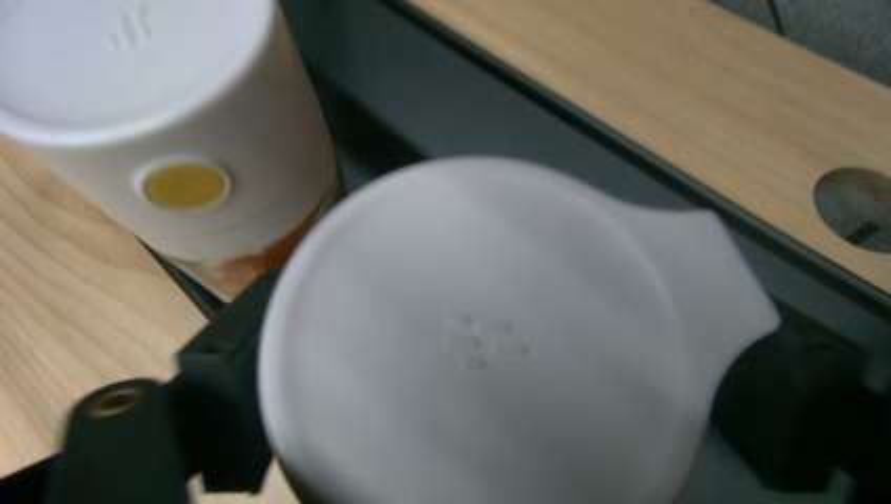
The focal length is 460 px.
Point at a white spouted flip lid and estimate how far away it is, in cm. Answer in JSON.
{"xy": [515, 320], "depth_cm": 6.8}
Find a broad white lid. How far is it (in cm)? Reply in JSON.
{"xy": [112, 66], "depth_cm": 8.5}
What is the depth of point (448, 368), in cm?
6.5
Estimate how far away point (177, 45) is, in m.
0.086
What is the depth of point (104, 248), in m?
0.230
